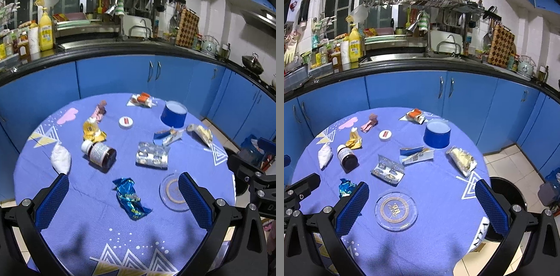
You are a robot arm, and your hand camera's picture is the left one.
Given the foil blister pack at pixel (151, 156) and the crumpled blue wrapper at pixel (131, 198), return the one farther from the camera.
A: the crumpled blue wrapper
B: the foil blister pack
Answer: B
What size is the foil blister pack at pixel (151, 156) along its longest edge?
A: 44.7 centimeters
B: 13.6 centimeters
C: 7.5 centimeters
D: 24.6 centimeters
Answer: C
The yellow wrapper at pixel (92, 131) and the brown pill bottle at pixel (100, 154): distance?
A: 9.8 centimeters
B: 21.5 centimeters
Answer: A
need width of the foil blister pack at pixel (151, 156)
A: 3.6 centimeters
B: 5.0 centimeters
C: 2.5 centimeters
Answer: B
